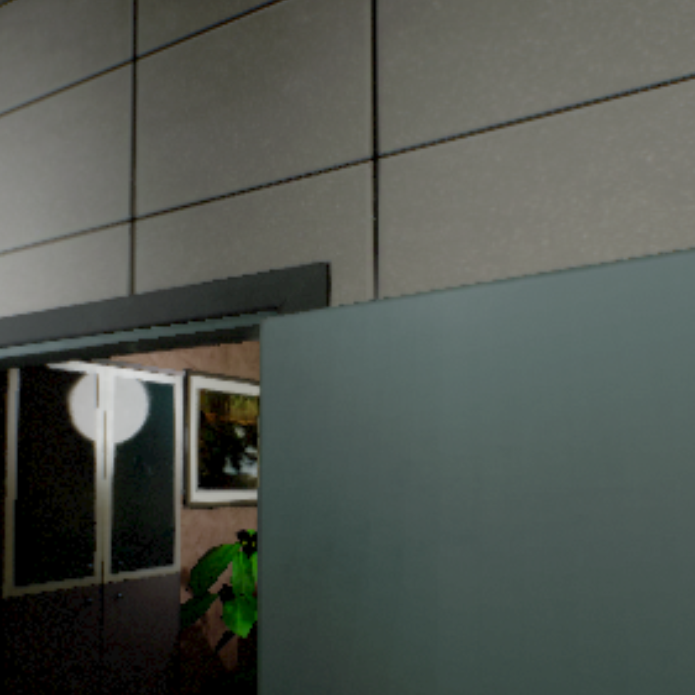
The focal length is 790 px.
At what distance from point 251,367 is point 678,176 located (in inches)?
168

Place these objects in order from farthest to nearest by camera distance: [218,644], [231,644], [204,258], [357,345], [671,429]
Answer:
1. [231,644]
2. [218,644]
3. [204,258]
4. [357,345]
5. [671,429]

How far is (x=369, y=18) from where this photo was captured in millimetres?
2017

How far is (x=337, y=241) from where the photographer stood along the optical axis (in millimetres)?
1976

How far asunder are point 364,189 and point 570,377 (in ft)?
2.44

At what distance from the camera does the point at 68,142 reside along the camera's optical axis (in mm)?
2557

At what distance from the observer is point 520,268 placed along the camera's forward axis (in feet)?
5.67

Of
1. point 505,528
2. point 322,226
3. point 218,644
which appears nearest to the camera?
point 505,528

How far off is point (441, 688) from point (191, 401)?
3717mm

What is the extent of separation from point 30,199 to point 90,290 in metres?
0.46

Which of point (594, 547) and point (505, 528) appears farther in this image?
point (505, 528)

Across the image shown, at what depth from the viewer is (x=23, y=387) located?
333 cm

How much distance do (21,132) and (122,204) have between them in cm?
60

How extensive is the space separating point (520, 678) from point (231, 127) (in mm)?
1565

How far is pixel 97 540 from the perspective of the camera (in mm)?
3578

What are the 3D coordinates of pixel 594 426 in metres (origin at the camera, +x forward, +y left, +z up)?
(1.44, -0.44, -0.15)

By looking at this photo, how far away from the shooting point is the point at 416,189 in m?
1.88

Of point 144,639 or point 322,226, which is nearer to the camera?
point 322,226

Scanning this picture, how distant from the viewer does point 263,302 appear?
2.04 metres

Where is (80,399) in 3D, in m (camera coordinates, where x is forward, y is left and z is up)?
(3.59, 1.25, -0.25)

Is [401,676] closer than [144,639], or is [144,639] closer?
[401,676]

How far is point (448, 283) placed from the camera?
5.93 feet

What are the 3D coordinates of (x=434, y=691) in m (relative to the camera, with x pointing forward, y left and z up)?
(1.54, -0.17, -0.70)
